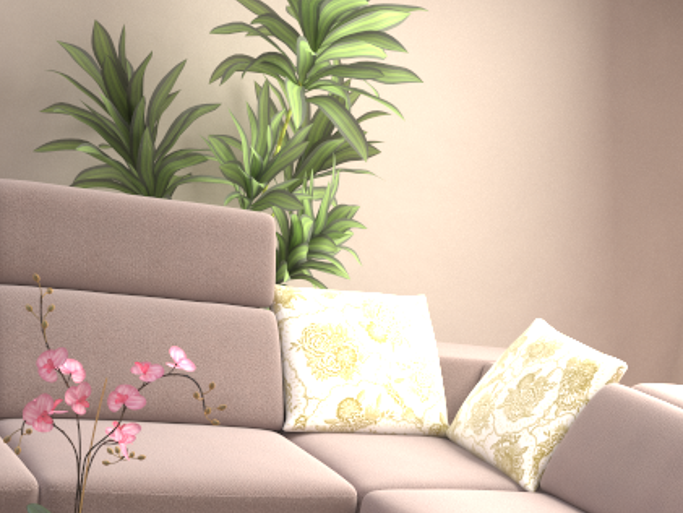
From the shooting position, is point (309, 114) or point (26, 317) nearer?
point (26, 317)

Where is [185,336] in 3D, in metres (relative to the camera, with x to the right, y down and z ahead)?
(-0.42, 0.22, 4.06)

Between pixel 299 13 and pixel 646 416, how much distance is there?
1593mm

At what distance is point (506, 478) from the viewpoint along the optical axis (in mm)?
3935

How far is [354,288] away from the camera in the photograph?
213 inches

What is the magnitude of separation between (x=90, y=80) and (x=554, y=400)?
189 centimetres

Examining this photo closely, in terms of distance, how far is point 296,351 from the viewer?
4185 mm

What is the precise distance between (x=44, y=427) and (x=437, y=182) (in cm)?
323

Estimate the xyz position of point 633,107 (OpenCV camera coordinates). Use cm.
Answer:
(112, -56, 577)

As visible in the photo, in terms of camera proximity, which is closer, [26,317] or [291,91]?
[26,317]

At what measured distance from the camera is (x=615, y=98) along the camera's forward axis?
18.8 ft

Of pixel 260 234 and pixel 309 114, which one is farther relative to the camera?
pixel 309 114

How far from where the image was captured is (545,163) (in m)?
5.65

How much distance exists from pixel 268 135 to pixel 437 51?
1.24 meters

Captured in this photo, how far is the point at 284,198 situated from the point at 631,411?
1.27 metres

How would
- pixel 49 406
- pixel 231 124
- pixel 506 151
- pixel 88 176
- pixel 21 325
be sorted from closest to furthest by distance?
pixel 49 406 < pixel 21 325 < pixel 88 176 < pixel 231 124 < pixel 506 151

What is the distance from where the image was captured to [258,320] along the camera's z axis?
419 centimetres

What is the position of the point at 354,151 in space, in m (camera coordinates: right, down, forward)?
(0.05, -0.33, 4.94)

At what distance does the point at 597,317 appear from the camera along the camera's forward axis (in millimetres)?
5853

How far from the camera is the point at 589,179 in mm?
5738

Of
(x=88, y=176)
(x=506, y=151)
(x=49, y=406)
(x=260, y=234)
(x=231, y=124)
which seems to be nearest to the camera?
(x=49, y=406)

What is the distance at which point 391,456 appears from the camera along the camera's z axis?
395cm

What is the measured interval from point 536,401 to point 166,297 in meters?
1.05
